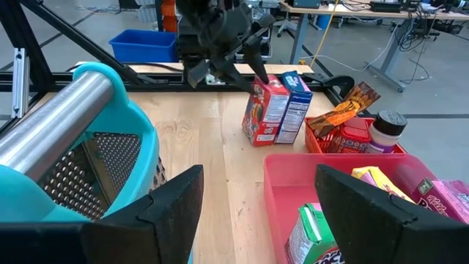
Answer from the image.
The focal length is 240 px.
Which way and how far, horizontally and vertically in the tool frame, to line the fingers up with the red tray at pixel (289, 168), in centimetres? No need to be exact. right by 7 / down by 13
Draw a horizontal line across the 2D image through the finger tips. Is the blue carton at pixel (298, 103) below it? no
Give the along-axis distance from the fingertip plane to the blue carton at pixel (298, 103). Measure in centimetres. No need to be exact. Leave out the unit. 31
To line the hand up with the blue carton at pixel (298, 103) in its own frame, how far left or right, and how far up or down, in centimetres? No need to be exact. right by 10 / down by 4
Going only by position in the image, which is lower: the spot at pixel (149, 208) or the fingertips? the spot at pixel (149, 208)
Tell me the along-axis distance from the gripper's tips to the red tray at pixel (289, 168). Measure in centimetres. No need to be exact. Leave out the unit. 24
